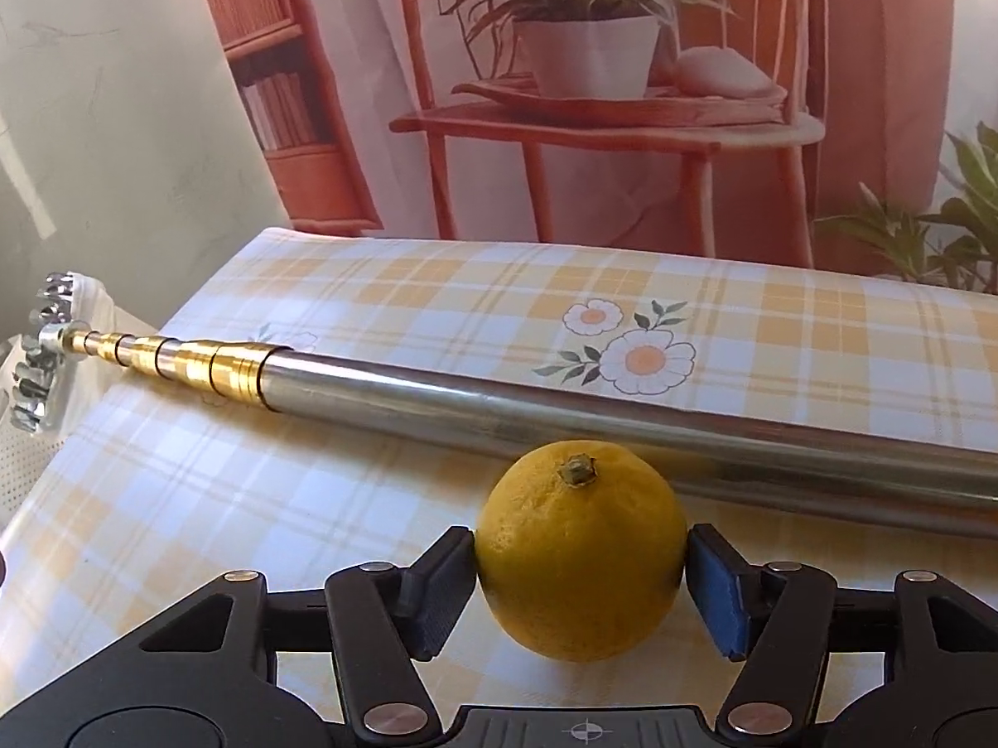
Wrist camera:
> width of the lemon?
1.7 inches, roughly.
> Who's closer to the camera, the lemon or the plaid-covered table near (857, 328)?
The lemon, it seems.
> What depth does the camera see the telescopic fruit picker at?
Around 7.5 inches.
